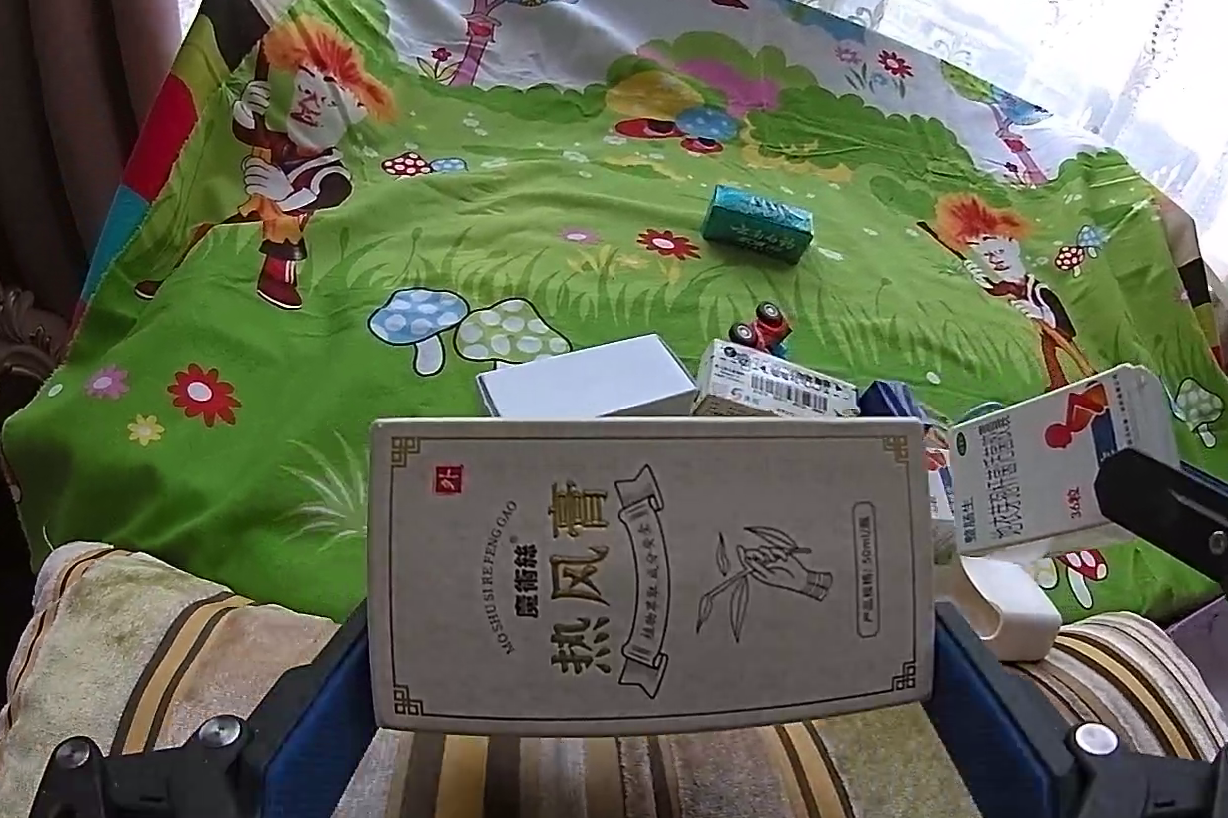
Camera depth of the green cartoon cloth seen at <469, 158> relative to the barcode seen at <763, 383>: farther.
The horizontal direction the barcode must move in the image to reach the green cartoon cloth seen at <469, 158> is left.
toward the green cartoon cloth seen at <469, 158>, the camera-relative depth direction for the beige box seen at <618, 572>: farther
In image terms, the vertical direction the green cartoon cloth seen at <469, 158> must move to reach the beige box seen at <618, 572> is down.
